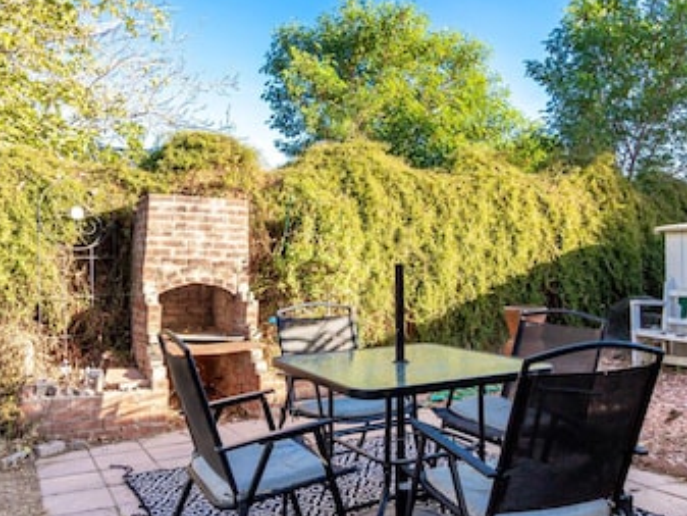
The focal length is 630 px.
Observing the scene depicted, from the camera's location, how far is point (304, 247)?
6100 mm

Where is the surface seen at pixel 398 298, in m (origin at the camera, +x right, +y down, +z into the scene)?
(0.26, 0.20, 3.02)

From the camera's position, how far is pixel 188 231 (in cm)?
544

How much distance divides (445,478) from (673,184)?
8.46m

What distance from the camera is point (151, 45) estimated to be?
377 inches

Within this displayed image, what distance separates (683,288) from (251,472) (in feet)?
20.7

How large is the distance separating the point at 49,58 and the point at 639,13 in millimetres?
12122

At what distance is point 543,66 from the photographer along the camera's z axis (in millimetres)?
15145

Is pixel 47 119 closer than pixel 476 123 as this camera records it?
Yes

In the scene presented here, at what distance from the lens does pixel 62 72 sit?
8.90 meters

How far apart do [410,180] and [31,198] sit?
3.84 m

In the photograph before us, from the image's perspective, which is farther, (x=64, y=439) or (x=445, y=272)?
(x=445, y=272)

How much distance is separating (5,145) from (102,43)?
431 cm

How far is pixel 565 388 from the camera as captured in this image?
6.14ft

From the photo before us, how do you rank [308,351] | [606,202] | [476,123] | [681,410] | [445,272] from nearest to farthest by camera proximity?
[308,351], [681,410], [445,272], [606,202], [476,123]

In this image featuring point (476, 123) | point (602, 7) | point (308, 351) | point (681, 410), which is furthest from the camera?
point (476, 123)

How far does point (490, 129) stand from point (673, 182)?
369 inches

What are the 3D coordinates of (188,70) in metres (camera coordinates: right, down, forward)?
(-2.39, -2.89, 9.68)

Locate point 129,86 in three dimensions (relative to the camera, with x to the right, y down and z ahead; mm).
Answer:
(-3261, -2600, 9538)

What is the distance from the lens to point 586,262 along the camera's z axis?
26.5 feet

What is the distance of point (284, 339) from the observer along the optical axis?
379cm

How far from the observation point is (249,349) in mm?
5378

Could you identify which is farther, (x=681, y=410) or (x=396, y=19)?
(x=396, y=19)
